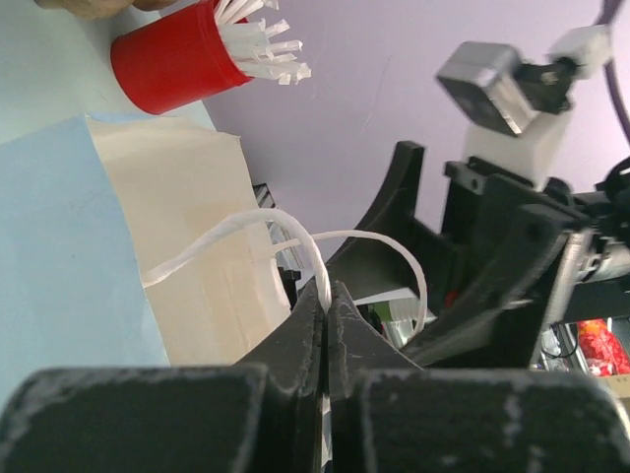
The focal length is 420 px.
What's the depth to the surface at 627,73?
60.1 centimetres
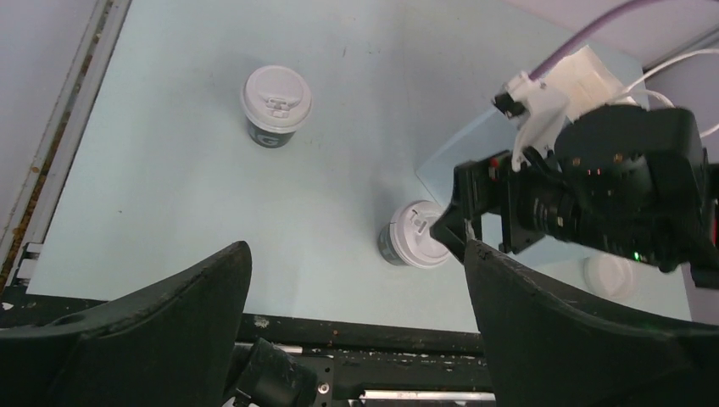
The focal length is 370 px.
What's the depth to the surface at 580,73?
40.2 centimetres
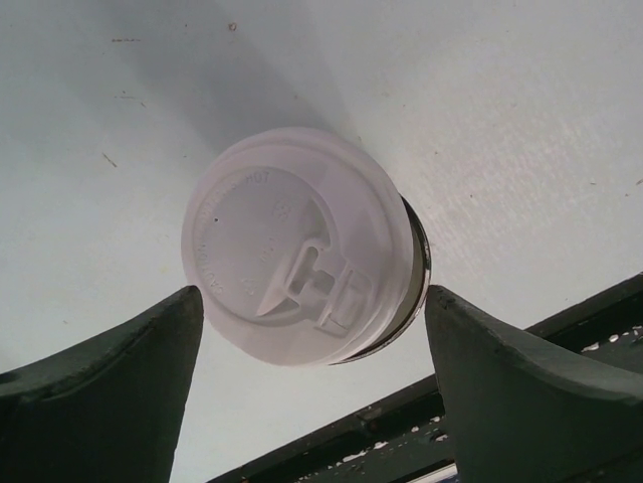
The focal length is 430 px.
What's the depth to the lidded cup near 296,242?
15.1 centimetres
